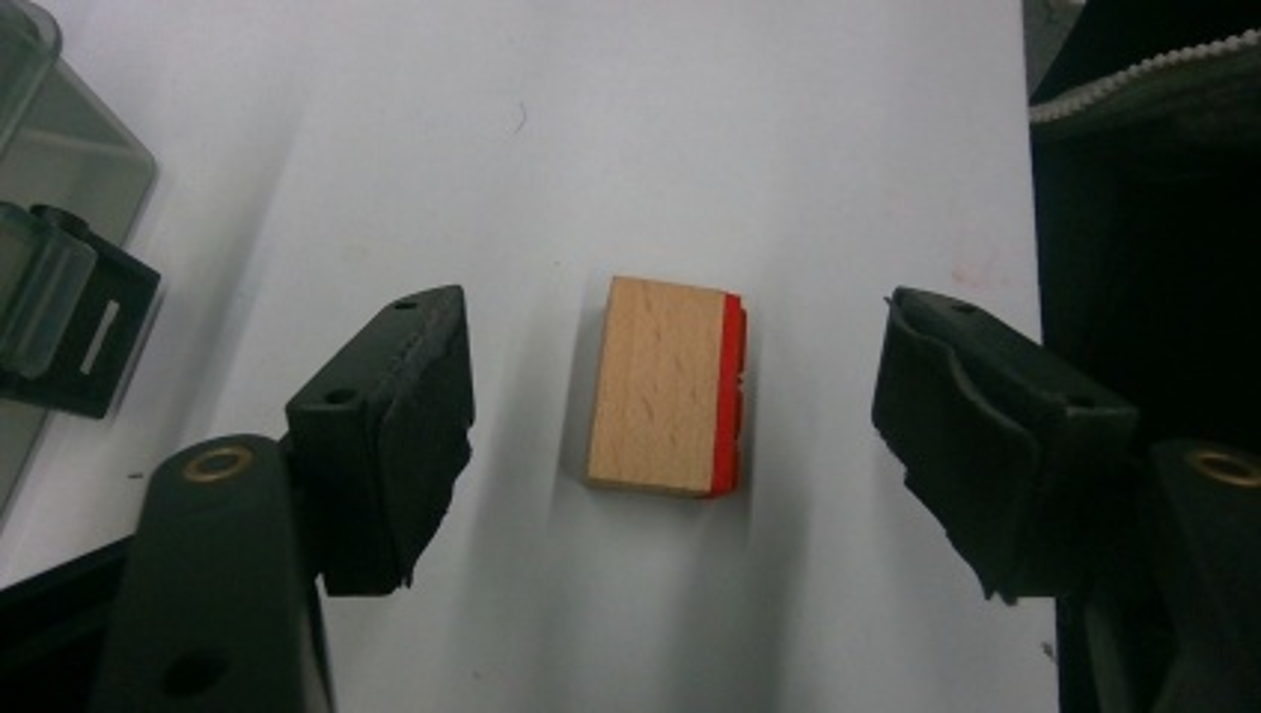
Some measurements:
Q: I'm wondering whether the wooden block is less wide than 1.2 cm.
A: No.
Q: What is the true length of the wooden block, not its size in pixels in centimetres?
A: 3.6 cm.
Q: In this picture, how far from the camera is the wooden block in centimetres?
A: 11.0 cm.
